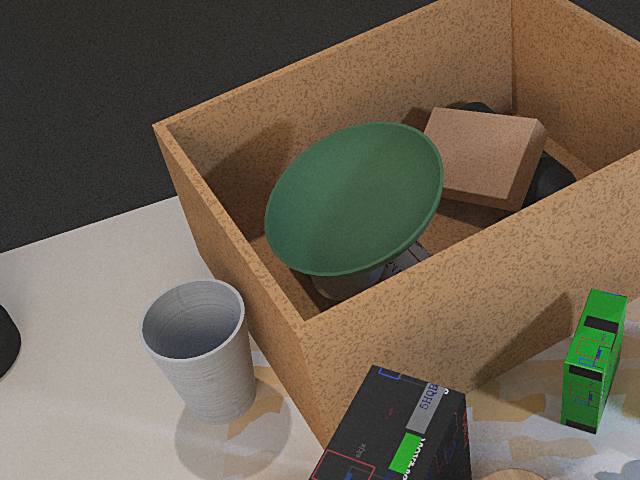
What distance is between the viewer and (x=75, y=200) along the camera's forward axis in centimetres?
231.1

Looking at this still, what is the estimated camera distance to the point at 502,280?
666 mm

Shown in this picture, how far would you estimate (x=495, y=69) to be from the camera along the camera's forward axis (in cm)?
94.7

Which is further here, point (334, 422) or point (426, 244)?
point (426, 244)

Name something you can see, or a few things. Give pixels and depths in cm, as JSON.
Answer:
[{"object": "cup", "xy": [196, 332], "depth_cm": 76.6}, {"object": "bowl", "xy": [355, 200], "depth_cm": 75.1}]

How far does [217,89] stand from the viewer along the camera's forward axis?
101.33 inches

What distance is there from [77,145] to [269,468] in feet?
6.356

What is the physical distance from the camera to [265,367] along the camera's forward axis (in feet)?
2.605

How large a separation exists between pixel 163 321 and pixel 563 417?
0.336 metres

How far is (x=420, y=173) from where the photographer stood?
0.725 metres

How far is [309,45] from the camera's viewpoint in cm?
266.3

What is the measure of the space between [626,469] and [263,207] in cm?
43.1

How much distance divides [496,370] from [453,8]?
0.365 m

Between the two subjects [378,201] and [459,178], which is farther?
[459,178]

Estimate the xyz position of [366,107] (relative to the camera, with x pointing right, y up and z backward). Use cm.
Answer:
(4.7, 13.5, -89.2)

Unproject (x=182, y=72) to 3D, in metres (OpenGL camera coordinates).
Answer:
(-0.420, 0.511, -2.670)

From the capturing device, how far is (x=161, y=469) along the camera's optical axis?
28.95 inches

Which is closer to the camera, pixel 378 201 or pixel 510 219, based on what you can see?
pixel 510 219
